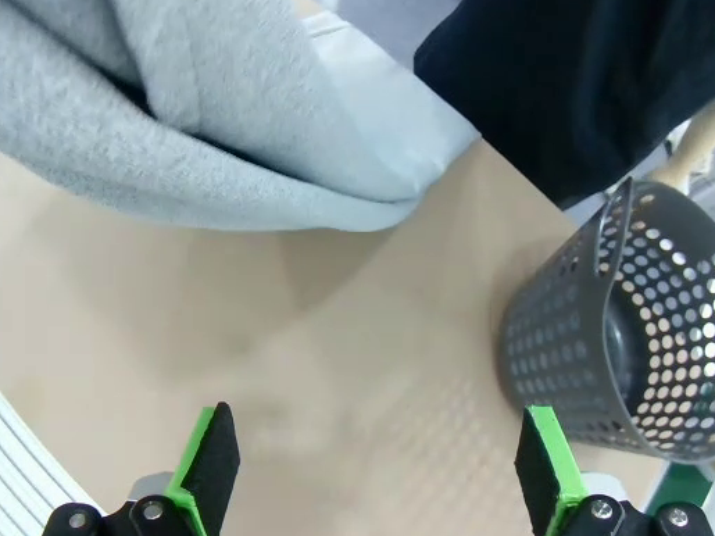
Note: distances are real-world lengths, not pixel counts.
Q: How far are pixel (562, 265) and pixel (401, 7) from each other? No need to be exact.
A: Close to 1.77 m.
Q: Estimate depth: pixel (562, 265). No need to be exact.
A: Roughly 0.39 m from the viewpoint.
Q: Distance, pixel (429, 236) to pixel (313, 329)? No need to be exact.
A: I'd say 0.16 m.
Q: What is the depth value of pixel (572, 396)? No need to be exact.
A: About 0.38 m from the camera.
